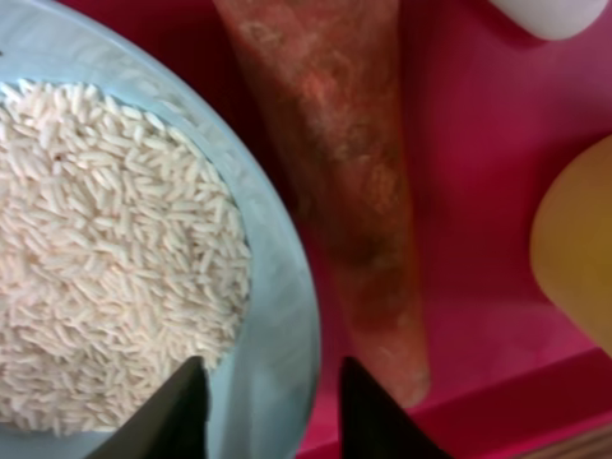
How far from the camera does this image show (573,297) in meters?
0.109

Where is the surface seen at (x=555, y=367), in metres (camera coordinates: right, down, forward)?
(0.081, 0.045, 0.140)

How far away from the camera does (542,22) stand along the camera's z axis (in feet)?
0.340

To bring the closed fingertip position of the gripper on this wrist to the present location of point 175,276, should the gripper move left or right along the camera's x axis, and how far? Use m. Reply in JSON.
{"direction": "left", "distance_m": 0.024}

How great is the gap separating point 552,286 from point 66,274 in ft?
0.415

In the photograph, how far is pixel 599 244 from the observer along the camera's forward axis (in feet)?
0.318

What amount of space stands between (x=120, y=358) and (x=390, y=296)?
0.072 m

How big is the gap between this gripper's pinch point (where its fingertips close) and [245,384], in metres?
0.011

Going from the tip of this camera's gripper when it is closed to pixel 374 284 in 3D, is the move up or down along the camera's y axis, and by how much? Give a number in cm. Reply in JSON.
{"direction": "up", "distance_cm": 2.1}

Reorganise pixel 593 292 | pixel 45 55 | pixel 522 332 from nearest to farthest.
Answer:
pixel 45 55 → pixel 593 292 → pixel 522 332

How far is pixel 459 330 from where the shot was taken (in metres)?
0.132

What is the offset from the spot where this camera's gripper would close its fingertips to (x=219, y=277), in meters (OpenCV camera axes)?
(-0.014, -0.022, 0.008)

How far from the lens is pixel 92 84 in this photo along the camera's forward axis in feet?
0.283

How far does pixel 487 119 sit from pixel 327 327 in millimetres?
73

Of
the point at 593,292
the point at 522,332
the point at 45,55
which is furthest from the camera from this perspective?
the point at 522,332

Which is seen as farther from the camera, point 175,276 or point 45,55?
point 175,276

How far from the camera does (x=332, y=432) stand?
0.138 m

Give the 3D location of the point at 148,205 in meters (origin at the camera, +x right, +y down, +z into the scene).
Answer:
(-0.037, -0.005, 0.094)

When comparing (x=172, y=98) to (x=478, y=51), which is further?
(x=478, y=51)

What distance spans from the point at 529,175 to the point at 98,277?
0.117 meters

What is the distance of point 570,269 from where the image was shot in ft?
0.349

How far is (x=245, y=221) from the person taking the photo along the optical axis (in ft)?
0.324

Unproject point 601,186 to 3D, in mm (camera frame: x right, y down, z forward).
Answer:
(69, -10, 102)

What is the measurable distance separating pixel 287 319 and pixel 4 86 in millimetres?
80

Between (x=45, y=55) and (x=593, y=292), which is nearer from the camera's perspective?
(x=45, y=55)

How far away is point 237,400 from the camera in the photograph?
10.1cm
